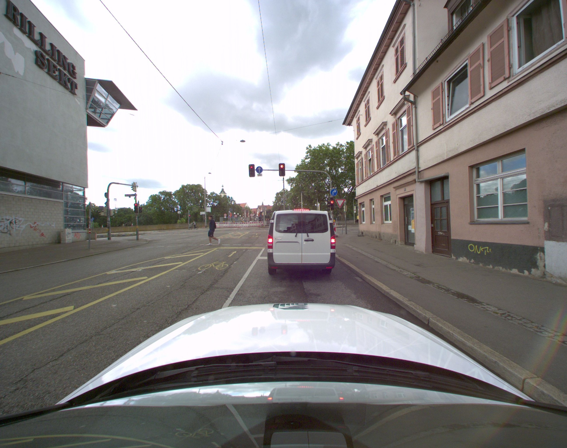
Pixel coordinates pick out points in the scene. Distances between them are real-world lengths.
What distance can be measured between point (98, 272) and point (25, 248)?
12977 mm

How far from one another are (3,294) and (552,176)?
12.6 m

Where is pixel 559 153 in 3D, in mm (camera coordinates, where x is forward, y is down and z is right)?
(4548, -1476, 5835)

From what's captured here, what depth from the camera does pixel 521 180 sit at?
5386mm

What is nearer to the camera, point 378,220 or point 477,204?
point 477,204

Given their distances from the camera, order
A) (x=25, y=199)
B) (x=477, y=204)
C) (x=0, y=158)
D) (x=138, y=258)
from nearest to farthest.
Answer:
(x=477, y=204), (x=138, y=258), (x=0, y=158), (x=25, y=199)

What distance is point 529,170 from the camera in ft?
16.8

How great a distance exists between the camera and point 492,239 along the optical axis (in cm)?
610

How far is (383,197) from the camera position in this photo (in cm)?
1395

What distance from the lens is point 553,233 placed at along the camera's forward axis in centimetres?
470

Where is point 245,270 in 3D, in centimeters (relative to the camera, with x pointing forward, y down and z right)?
(677, 150, -134)

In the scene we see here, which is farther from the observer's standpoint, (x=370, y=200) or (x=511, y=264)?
(x=370, y=200)

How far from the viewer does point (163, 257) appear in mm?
9169

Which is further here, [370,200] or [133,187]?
[133,187]

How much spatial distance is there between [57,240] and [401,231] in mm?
24284

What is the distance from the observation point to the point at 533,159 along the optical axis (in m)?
5.04

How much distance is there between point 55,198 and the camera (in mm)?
16454

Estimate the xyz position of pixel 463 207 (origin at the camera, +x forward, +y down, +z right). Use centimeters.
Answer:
(707, -49, 586)

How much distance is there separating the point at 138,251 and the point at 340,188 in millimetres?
38617

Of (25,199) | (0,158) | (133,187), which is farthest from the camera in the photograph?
(133,187)

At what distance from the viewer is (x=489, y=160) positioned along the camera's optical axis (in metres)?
6.26

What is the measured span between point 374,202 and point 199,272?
41.4ft

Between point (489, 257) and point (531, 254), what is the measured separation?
1.11 meters
